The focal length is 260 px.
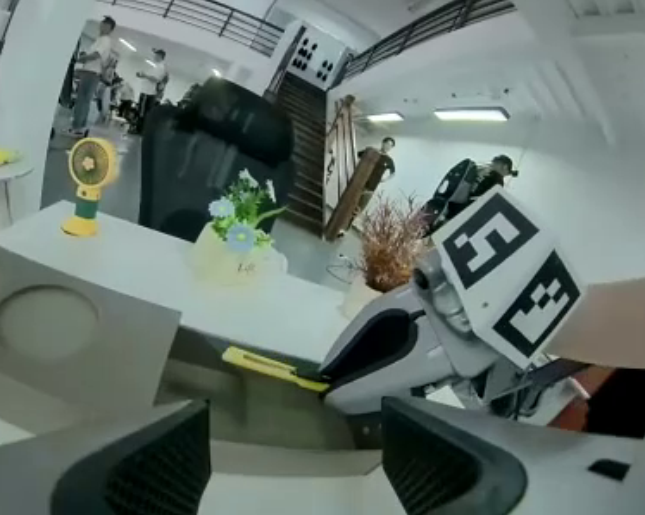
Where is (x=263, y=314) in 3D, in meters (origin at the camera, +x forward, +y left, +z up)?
(0.392, 0.092, -0.088)

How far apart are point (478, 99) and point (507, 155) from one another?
33.19 inches

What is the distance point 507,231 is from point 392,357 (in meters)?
0.108

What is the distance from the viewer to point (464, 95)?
298.0cm

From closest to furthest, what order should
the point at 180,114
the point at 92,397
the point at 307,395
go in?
the point at 92,397
the point at 307,395
the point at 180,114

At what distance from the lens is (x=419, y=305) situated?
0.188 metres

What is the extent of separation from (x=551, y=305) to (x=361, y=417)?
14.2cm

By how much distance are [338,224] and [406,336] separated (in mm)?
3218

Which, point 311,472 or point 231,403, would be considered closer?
point 311,472

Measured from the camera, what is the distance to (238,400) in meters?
0.228

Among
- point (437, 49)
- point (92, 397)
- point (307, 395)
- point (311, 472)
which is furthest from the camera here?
point (437, 49)

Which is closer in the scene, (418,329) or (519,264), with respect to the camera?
(519,264)

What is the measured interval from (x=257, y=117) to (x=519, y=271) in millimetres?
817

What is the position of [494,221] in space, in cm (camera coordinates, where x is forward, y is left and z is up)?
(14.2, -10.3, 2.3)

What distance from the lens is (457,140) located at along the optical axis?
357.6 centimetres

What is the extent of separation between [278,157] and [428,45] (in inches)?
127.18

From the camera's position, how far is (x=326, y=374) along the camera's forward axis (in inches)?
7.94

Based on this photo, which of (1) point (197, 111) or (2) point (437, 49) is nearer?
(1) point (197, 111)

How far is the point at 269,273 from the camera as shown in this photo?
0.543 m

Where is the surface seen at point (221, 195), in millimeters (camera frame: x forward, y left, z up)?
(782, 317, 199)

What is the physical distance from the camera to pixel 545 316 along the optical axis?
0.117 metres

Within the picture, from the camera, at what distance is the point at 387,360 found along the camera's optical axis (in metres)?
0.171

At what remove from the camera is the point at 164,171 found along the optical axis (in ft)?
2.156
